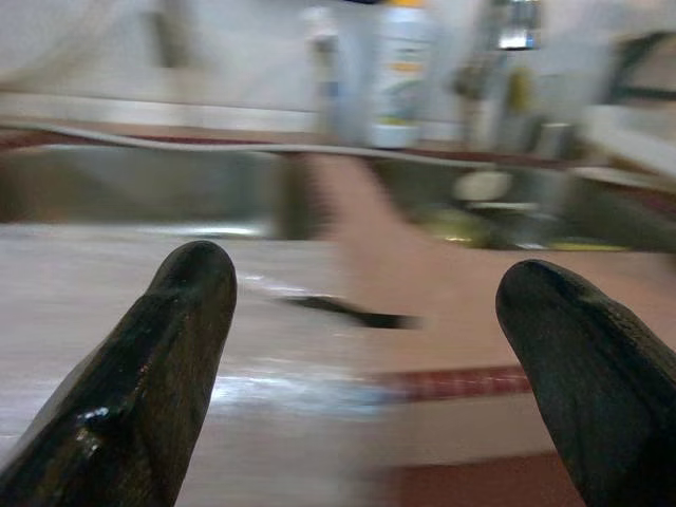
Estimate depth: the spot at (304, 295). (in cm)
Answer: 30.5
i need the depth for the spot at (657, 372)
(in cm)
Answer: 6.1
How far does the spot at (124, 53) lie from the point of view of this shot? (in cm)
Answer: 62.1
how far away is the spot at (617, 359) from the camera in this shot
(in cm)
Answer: 6.5
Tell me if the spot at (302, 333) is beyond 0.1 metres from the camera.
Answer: Yes.
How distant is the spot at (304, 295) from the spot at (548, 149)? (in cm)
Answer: 62.9
